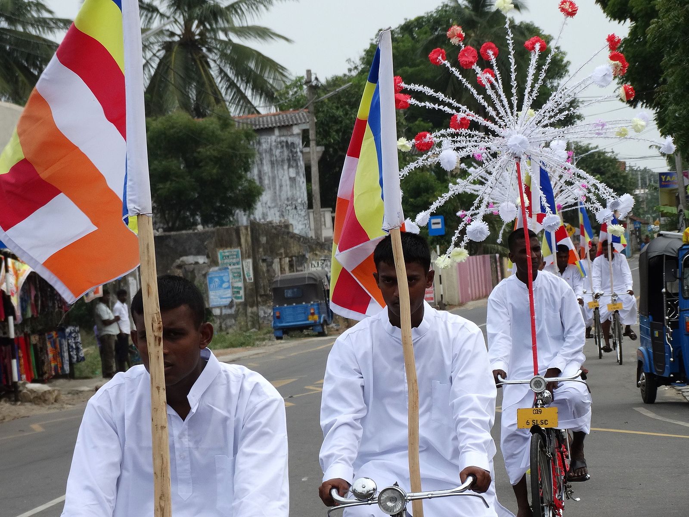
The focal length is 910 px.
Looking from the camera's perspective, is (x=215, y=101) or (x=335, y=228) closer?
(x=335, y=228)

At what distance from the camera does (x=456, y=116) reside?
22.4ft

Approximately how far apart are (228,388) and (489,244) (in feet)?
130

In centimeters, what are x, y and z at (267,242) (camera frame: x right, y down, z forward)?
(-266, -56, 3120)

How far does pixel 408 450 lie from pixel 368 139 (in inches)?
66.1

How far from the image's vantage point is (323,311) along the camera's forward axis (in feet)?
92.2

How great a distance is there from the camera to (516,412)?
6633mm

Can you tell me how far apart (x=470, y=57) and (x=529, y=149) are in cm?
81

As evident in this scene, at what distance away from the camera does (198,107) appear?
34875mm

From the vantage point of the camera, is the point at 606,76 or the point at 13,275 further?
the point at 13,275

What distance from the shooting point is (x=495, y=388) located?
4.32 m

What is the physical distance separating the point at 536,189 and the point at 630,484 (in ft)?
8.95

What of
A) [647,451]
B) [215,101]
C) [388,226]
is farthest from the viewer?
[215,101]

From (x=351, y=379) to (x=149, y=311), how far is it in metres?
1.46

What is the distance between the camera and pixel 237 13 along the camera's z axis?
1283 inches

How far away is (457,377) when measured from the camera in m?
4.22

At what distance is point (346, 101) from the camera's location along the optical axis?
40438 mm

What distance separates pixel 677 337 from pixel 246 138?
23.4 meters

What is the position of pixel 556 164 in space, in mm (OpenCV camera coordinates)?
(1568, -696, 6703)

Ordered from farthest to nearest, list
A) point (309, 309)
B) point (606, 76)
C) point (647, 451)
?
1. point (309, 309)
2. point (647, 451)
3. point (606, 76)

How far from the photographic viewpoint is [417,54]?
43.2m

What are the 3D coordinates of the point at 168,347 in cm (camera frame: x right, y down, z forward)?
(-64, 32, 327)

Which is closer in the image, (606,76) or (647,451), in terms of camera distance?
(606,76)
